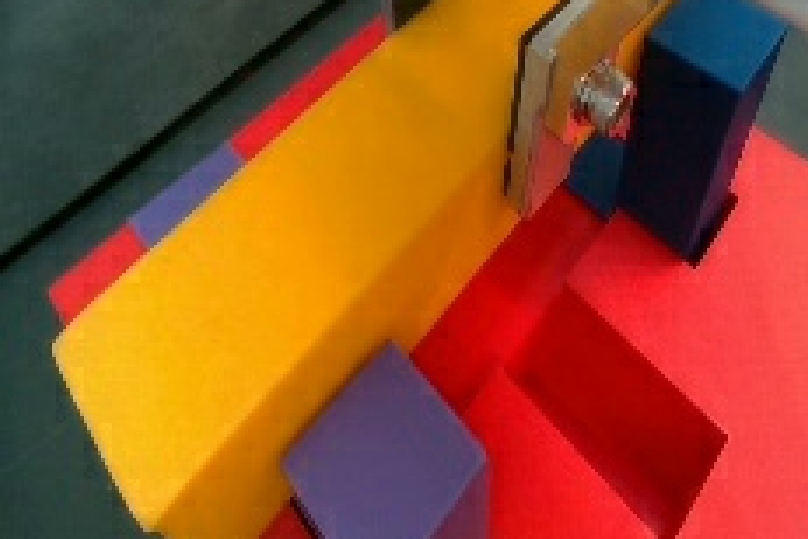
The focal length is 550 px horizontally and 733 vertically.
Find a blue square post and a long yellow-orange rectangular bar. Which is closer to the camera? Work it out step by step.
Blue square post: pixel (708, 103), depth ≈ 15.7 cm
Long yellow-orange rectangular bar: pixel (334, 288), depth ≈ 10.3 cm
Compare the depths: 10.3 < 15.7
Answer: long yellow-orange rectangular bar
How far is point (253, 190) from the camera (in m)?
0.113
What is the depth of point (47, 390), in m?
0.242
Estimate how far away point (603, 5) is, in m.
0.105
